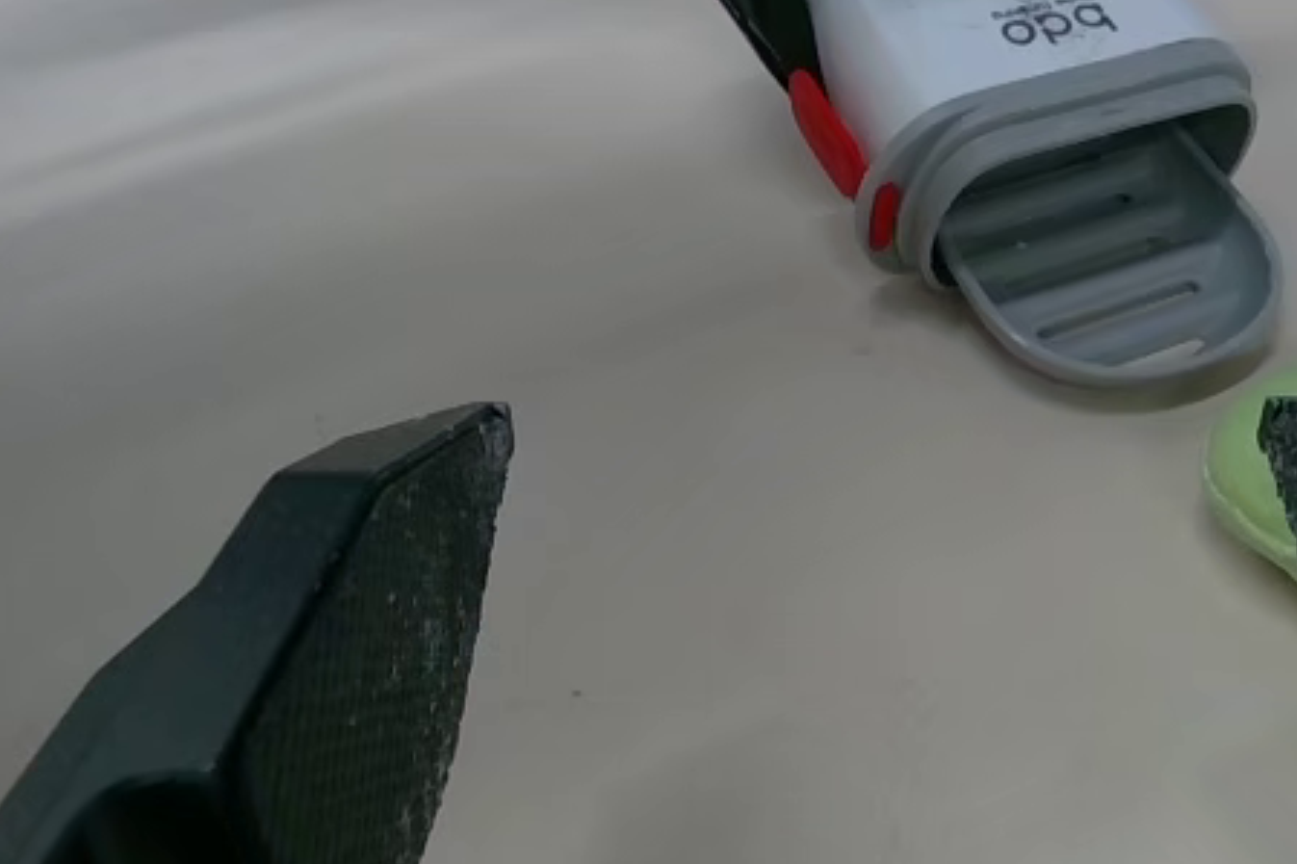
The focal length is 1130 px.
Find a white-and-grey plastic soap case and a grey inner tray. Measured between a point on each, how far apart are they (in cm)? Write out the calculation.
White-and-grey plastic soap case: at (1044, 111), depth ≈ 18.1 cm
Grey inner tray: at (1119, 267), depth ≈ 19.9 cm
Offset in the image plane ≈ 2.9 cm
Depth offset = 19.9 - 18.1 = 1.8 cm
Straight-line distance = √(offset in the image plane² + depth offset²) = √(2.9² + 1.8²) = 3.4 cm
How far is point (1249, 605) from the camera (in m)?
0.15
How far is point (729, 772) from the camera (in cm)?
14.1
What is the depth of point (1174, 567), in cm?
16.0
